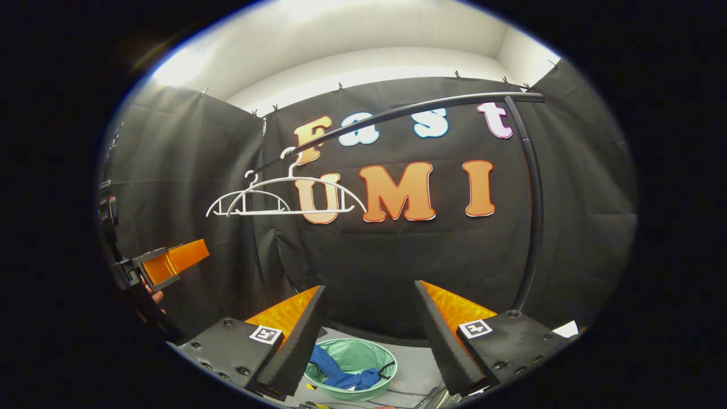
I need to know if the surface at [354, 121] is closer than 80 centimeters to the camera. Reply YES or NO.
NO.
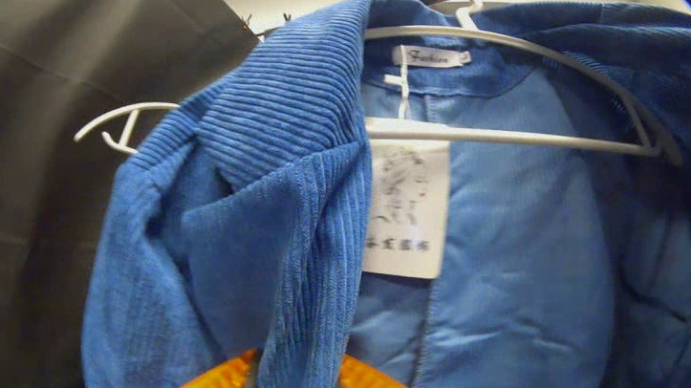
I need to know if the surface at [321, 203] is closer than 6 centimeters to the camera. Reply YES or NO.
NO.
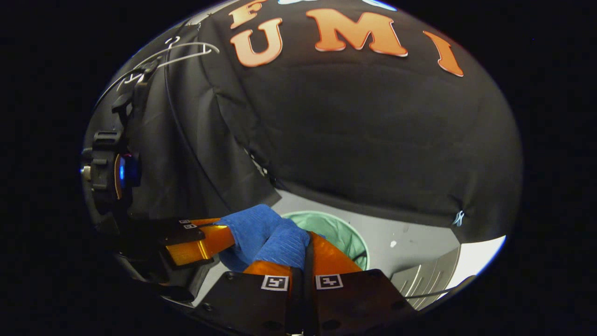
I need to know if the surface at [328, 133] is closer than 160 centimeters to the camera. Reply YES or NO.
YES.
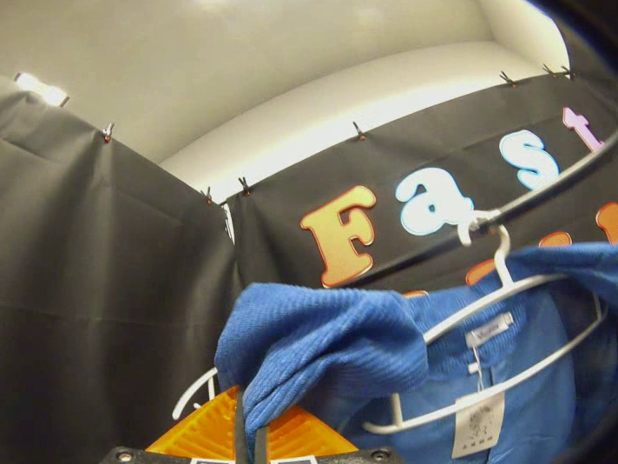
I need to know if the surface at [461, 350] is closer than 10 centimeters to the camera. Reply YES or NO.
NO.
